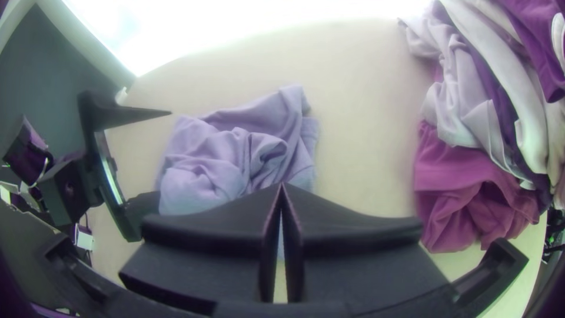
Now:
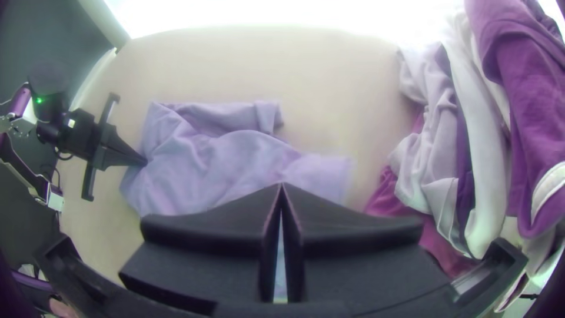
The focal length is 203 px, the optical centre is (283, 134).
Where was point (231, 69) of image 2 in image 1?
[247, 74]
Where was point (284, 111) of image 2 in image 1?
[308, 97]
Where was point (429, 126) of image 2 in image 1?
[448, 68]
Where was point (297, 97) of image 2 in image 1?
[318, 81]
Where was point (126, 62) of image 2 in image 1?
[140, 96]
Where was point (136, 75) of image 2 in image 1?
[152, 104]
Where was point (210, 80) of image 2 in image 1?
[228, 88]
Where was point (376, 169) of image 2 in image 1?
[413, 127]
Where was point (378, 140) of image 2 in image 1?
[406, 100]
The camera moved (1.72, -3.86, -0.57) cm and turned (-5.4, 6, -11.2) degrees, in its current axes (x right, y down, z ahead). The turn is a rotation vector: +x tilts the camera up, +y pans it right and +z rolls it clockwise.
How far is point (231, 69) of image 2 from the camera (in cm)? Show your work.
Match in image 1: (247, 74)
Lens distortion: small
With the camera's turn undone = (247, 74) rotated by (5.4, -6, 11.2) degrees = (238, 43)
Disparity in y = 43 - 69 = -26 px
Pixels from centre = 43 - 134 = -91 px
Depth = (focal length * move down - pixels from centre * move ahead) / disparity = (203 * (-3.86) - (-91) * (-0.57)) / (-26) = (-783.58 - 51.87) / (-26) = -835.45 / (-26) = 32.1 cm
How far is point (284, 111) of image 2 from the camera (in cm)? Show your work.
Match in image 1: (308, 97)
Lens distortion: small
With the camera's turn undone = (308, 97) rotated by (5.4, -6, 11.2) degrees = (296, 81)
Disparity in y = 81 - 111 = -30 px
Pixels from centre = 81 - 134 = -53 px
Depth = (focal length * move down - pixels from centre * move ahead) / disparity = (203 * (-3.86) - (-53) * (-0.57)) / (-30) = (-783.58 - 30.21) / (-30) = -813.79 / (-30) = 27.1 cm
